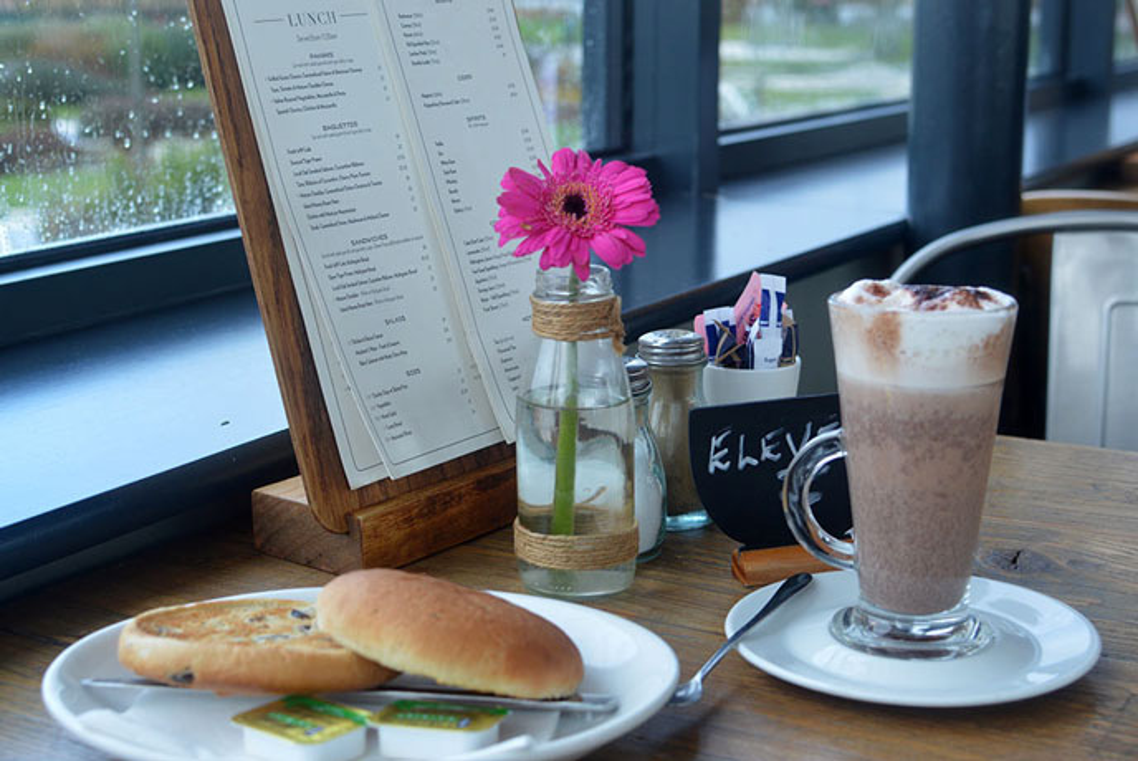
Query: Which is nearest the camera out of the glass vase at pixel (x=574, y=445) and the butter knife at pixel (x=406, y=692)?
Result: the butter knife
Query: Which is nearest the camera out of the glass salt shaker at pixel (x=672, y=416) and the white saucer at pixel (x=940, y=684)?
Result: the white saucer
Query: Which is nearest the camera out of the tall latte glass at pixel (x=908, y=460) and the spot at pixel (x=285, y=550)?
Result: the tall latte glass at pixel (x=908, y=460)
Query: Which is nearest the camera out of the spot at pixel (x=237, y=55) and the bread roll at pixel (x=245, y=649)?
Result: the bread roll at pixel (x=245, y=649)
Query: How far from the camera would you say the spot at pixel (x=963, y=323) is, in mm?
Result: 798 mm
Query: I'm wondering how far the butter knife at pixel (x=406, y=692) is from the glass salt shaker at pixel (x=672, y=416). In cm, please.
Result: 29.6 cm
